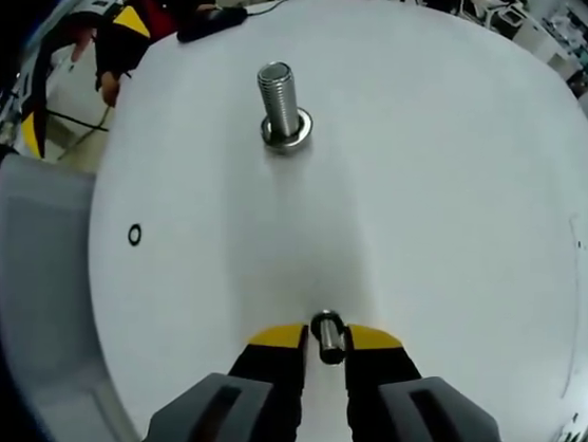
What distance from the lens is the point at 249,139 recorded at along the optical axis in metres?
0.166

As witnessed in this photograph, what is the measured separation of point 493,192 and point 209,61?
326 millimetres

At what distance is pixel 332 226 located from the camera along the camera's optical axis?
0.468ft

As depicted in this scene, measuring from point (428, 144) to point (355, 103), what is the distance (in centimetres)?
7.0

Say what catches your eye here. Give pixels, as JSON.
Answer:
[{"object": "small bolt", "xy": [329, 328]}]

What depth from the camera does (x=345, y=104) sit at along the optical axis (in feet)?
0.544

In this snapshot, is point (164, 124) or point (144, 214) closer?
point (144, 214)

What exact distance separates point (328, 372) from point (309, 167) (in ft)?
0.459

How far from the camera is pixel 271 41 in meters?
0.201

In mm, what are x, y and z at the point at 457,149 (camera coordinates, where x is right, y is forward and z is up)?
(137, 146, 63)

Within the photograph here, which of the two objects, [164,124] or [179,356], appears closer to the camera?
[179,356]

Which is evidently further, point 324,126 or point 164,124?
point 164,124

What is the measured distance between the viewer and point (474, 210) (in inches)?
5.23

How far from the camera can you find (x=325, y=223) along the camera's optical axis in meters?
0.144

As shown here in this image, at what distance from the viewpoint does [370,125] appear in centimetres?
15.9

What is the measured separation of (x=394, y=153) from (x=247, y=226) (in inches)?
4.67

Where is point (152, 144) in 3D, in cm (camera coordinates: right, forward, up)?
(-14.2, 18.1, 7.6)

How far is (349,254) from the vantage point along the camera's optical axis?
0.137 m
